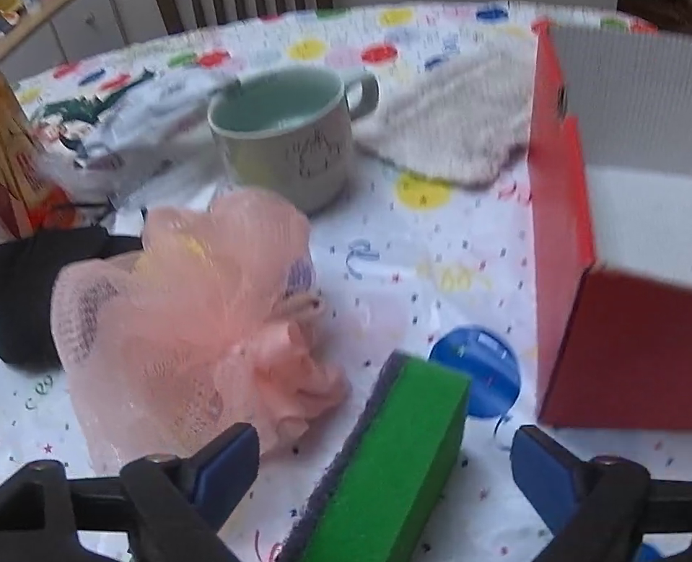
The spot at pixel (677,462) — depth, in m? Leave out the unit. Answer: 0.187
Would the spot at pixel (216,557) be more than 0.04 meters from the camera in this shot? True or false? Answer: True.
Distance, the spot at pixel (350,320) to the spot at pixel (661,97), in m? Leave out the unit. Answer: 0.220
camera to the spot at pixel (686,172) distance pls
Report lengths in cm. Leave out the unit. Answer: 29.3
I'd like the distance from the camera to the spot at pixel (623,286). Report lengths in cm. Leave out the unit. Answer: 13.9
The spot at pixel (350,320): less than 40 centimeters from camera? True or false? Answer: True.
